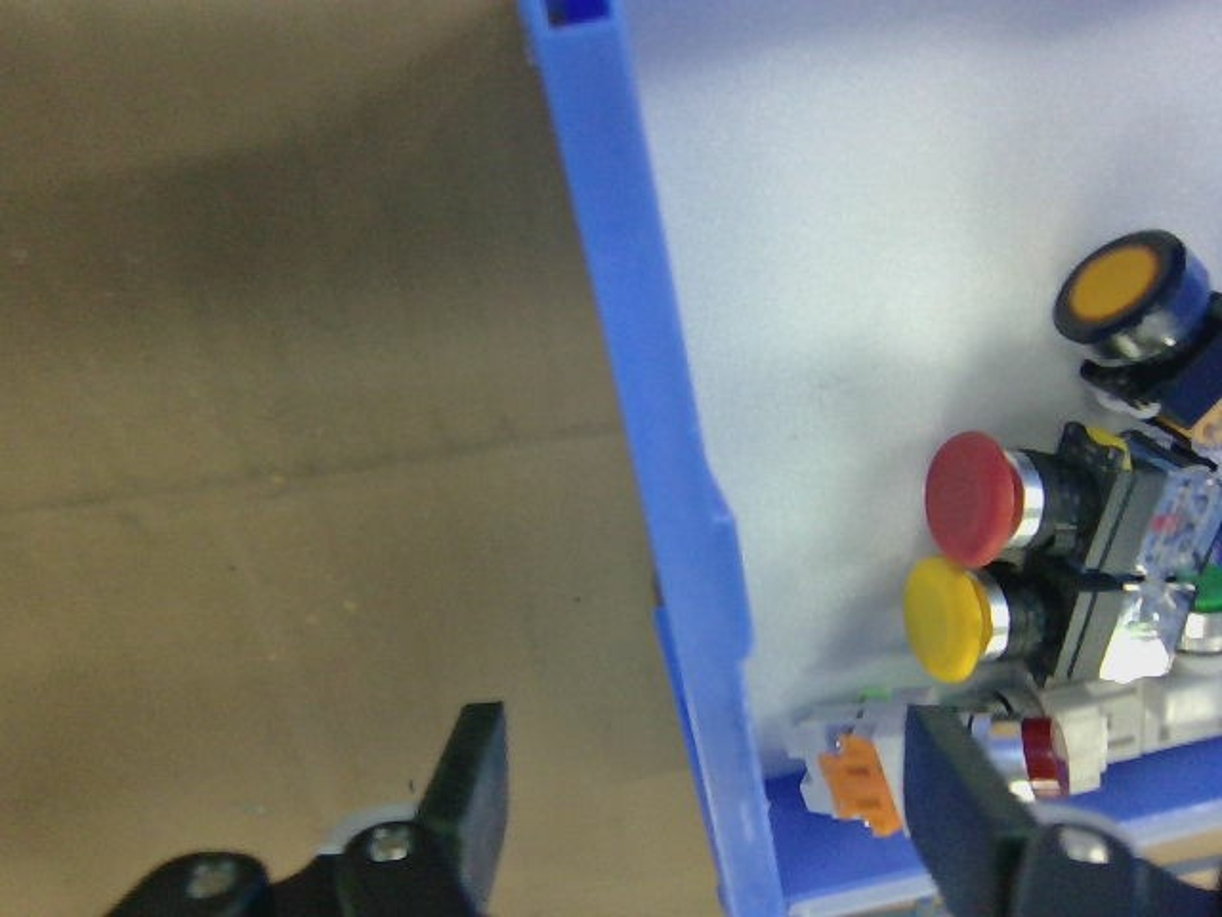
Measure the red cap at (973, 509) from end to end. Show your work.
Actual size: about 4.0 cm
Opposite edges: (973, 432), (973, 566)
Size in pixels = 566 - 432 = 134 px
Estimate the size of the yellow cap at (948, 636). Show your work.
Actual size: about 3.8 cm
Opposite edges: (948, 560), (948, 681)
Size in pixels = 681 - 560 = 121 px
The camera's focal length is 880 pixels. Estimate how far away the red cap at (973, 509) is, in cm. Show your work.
Depth = focal length * actual size / size in pixels = 880 * 4.0 / 134 = 26.3 cm
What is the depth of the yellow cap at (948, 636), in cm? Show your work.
Depth = focal length * actual size / size in pixels = 880 * 3.8 / 121 = 27.6 cm
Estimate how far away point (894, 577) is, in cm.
30.1
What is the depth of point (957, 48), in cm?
23.8
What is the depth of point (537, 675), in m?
0.305
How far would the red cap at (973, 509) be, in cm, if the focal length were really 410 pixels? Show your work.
Depth = focal length * actual size / size in pixels = 410 * 4.0 / 134 = 12.2 cm
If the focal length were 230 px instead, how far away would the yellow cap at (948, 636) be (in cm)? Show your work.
Depth = focal length * actual size / size in pixels = 230 * 3.8 / 121 = 7.2 cm
